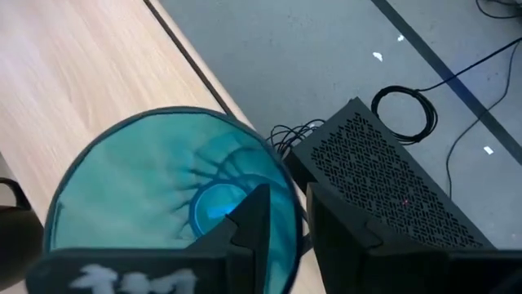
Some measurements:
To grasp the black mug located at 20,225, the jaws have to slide left.
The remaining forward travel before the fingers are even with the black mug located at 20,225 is 171 millimetres.
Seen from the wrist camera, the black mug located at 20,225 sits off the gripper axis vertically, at 148 millimetres down.
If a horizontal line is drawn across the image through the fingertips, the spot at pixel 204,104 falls above it.
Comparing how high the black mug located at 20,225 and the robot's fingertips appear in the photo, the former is lower.
